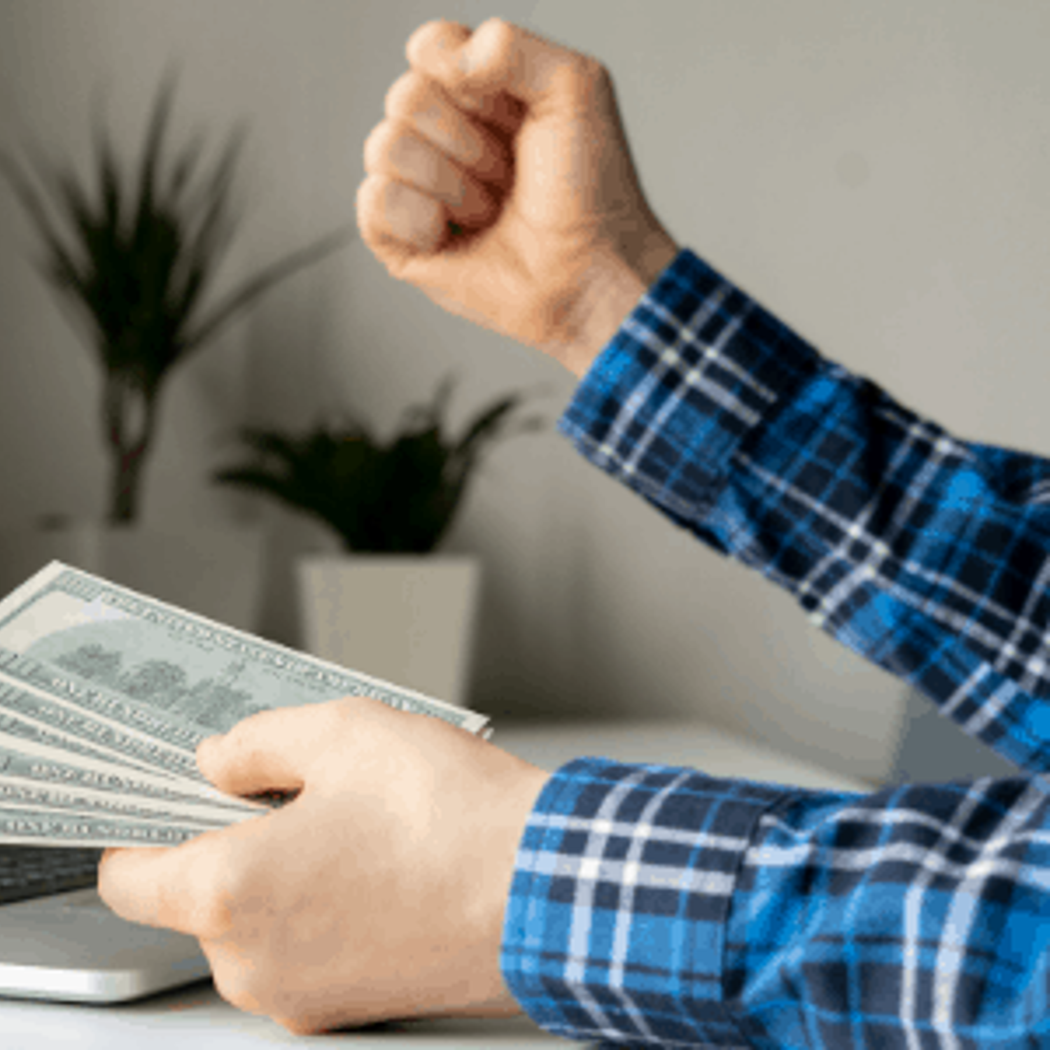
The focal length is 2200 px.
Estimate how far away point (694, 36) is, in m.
1.220
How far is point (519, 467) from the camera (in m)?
1.284
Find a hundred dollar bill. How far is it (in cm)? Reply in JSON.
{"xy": [159, 659], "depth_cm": 58.0}
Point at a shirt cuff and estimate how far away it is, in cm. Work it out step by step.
Position in the image: (684, 386)
Edge pixels: (621, 477), (747, 295)
Span in pixels = √((747 - 621)² + (477 - 295)²) = 221 px
Actual span ≈ 6.8 cm
Distance from the camera = focal length × actual span / span in pixels = 2200 × 6.8 / 221 = 67.7 cm
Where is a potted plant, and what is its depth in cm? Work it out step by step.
Position in the image: (145, 351)
Edge pixels: (166, 78), (166, 596)
Span in pixels = 596 - 78 = 518 px
Actual span ≈ 28.4 cm
Distance from the camera = focal length × actual span / span in pixels = 2200 × 28.4 / 518 = 120.6 cm
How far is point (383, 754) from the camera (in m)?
0.513
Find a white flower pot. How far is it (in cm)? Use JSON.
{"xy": [145, 565], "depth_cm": 114.8}
